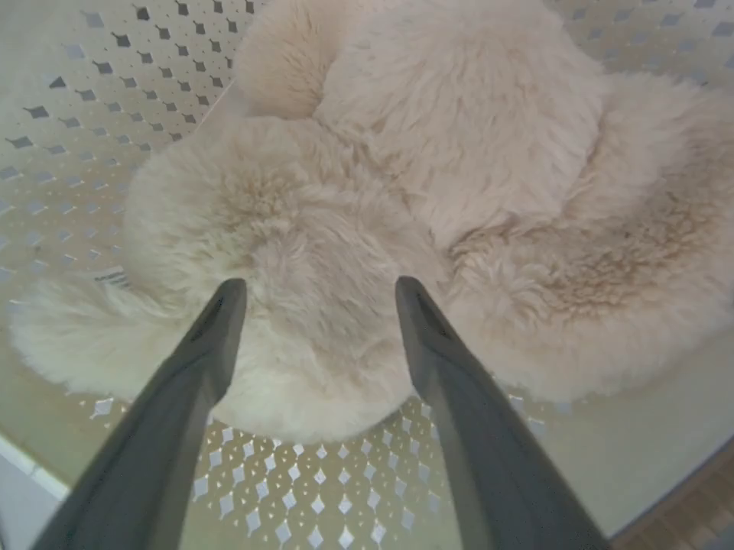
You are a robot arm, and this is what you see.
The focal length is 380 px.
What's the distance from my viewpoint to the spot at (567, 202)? 0.139m.
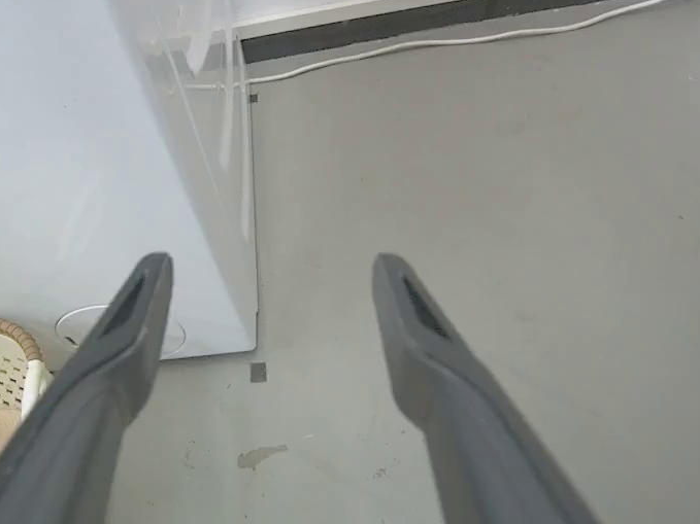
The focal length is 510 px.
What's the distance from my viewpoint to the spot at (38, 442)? 0.064m.
